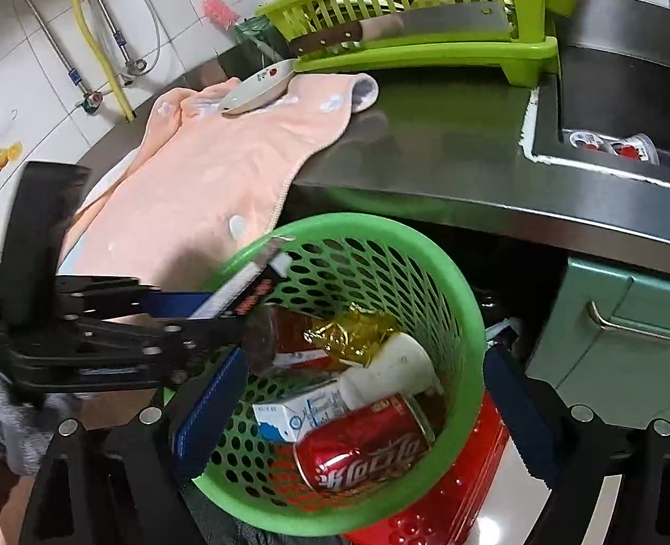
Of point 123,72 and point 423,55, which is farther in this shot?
point 123,72

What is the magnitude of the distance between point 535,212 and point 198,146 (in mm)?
522

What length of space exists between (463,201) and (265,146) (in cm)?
25.7

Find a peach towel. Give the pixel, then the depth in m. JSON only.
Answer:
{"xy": [226, 165], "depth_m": 0.388}

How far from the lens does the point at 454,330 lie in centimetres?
23.4

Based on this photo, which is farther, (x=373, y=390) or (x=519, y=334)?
(x=519, y=334)

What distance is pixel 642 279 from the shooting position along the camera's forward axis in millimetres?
173

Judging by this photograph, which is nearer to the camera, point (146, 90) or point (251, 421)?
point (251, 421)

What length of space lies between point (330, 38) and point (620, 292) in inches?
17.43

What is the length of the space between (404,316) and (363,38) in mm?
355

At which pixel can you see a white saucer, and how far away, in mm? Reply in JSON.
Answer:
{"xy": [258, 85], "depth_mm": 582}

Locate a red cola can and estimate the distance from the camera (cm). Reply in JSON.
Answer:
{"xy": [364, 440], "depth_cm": 24.0}

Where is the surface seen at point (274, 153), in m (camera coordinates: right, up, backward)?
(-0.072, 0.137, -0.357)

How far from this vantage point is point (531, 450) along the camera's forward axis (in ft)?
0.224

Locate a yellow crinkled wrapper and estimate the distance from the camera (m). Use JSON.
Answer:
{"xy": [348, 329], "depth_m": 0.316}

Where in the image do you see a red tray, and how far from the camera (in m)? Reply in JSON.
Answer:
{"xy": [449, 493], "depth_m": 0.323}

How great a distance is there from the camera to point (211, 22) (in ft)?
1.793

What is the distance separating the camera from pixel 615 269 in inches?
7.38

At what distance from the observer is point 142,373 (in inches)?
5.15

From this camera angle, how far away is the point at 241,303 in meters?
0.222

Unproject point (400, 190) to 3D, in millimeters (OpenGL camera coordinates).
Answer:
(53, 68, -260)

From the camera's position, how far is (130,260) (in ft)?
1.153

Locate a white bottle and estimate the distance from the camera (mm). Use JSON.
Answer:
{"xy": [391, 366], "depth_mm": 313}
